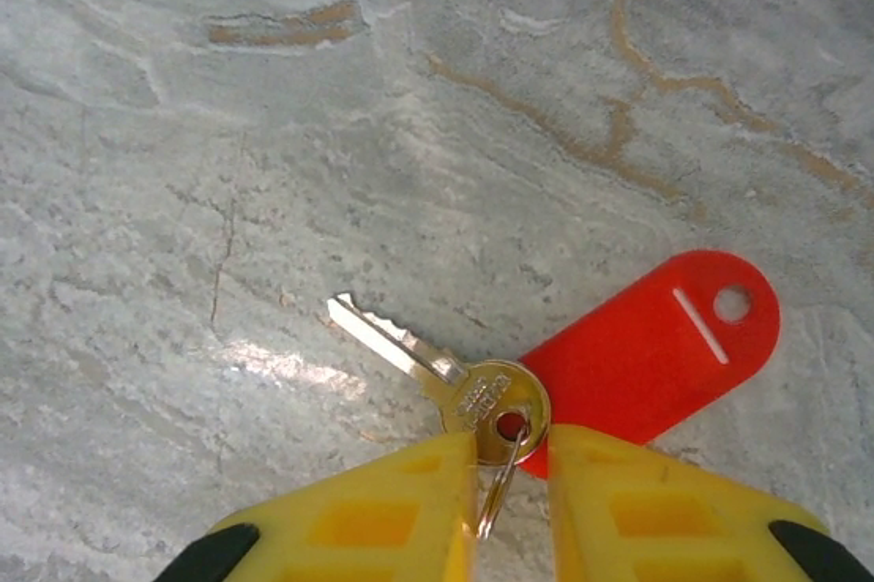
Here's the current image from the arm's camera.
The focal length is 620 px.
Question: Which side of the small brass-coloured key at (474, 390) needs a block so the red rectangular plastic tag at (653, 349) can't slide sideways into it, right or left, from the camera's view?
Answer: Right.

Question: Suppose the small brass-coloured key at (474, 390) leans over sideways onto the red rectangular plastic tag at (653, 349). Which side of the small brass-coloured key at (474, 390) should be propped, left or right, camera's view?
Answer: Right.

